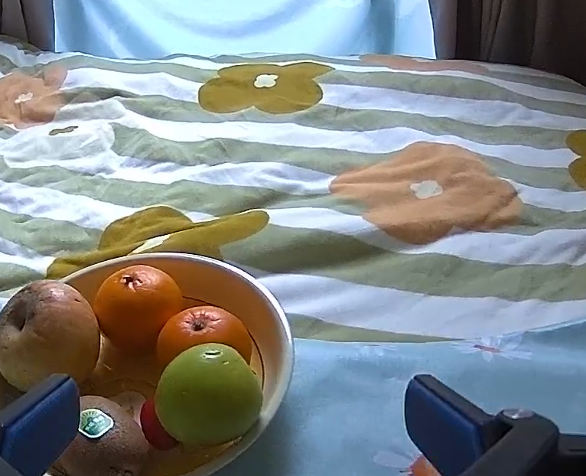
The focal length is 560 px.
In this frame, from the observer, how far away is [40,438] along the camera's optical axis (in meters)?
0.10

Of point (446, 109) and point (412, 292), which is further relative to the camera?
point (446, 109)

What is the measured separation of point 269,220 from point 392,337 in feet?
0.80

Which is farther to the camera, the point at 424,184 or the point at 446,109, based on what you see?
the point at 446,109

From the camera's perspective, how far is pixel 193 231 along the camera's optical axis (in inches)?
30.15

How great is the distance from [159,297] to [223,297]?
0.05 meters

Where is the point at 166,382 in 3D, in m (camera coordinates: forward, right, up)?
(0.285, -0.065, -0.075)

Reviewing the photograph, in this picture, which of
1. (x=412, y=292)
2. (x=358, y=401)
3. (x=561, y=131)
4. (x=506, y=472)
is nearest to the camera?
(x=506, y=472)

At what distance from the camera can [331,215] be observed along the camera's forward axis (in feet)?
2.61

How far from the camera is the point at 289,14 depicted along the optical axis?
5.018 feet

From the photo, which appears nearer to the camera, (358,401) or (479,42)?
(358,401)

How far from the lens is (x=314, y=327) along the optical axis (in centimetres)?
64.9

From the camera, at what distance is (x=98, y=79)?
1.21 metres

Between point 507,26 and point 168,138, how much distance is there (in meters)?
0.91

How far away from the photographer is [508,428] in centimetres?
9.3

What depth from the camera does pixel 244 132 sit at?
102.2cm

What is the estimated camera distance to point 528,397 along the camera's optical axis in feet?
1.11

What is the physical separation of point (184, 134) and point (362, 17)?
0.77 metres

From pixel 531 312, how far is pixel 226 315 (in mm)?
435

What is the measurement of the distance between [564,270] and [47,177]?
85.3 cm

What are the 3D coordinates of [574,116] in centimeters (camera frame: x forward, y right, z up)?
(106.0, 58.6, 24.9)

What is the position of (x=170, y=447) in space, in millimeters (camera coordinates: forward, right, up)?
(303, -68, -119)

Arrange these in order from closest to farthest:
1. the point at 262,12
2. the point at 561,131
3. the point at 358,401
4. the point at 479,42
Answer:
the point at 358,401 < the point at 561,131 < the point at 479,42 < the point at 262,12
